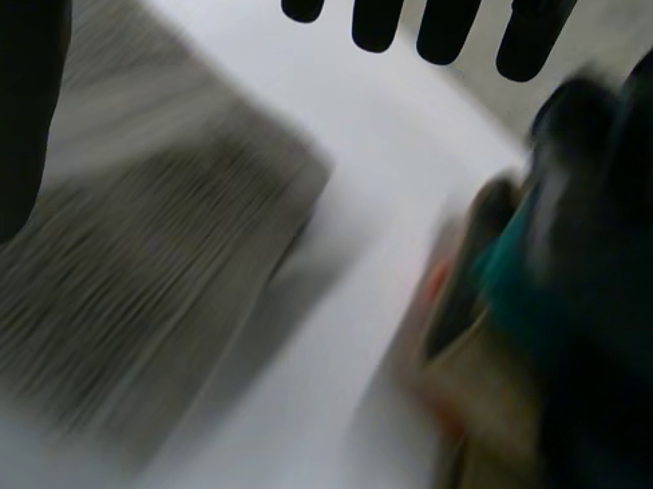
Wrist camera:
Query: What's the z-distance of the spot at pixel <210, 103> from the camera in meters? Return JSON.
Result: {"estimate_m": 0.281}
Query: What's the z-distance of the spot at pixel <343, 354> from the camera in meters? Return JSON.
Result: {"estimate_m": 0.241}
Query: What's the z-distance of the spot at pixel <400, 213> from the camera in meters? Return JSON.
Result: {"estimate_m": 0.353}
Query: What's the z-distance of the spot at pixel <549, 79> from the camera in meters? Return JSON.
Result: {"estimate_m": 0.548}
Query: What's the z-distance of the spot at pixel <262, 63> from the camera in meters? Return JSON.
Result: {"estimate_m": 0.351}
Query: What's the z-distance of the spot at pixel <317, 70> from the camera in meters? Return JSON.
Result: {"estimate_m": 0.404}
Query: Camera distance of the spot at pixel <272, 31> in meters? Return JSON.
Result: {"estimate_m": 0.393}
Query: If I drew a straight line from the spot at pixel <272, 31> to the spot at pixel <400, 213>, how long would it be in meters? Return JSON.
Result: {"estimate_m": 0.174}
